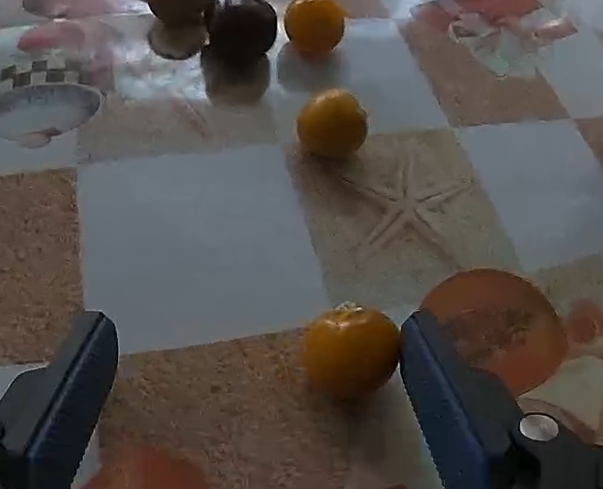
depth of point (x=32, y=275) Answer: 13.2 cm.
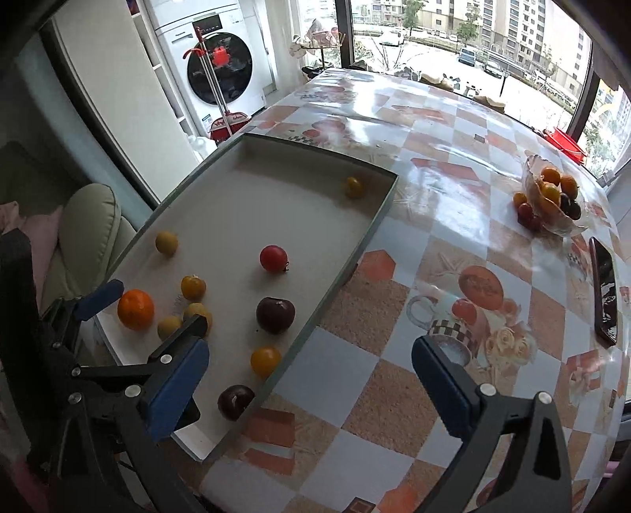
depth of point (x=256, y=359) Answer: 15.5 cm.
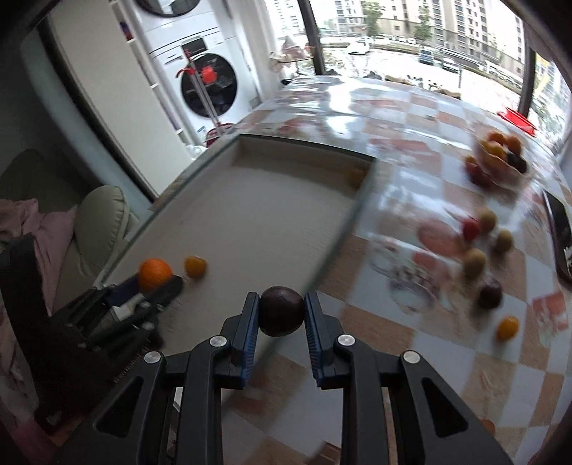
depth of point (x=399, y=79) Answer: 108.9 cm.
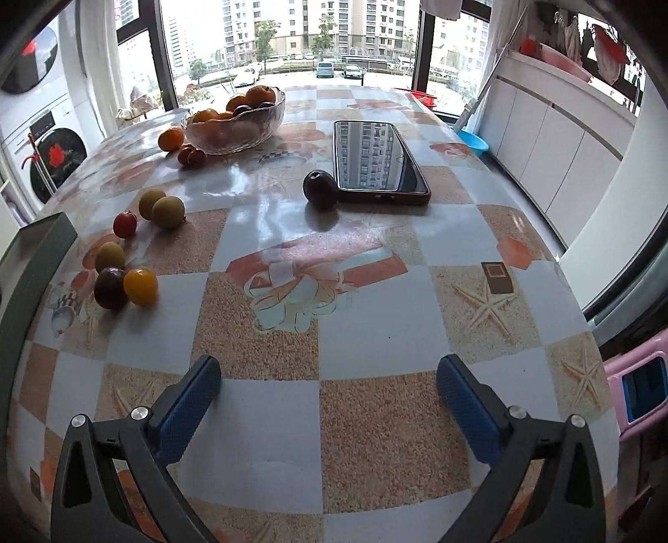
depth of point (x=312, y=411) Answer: 10.0 cm.
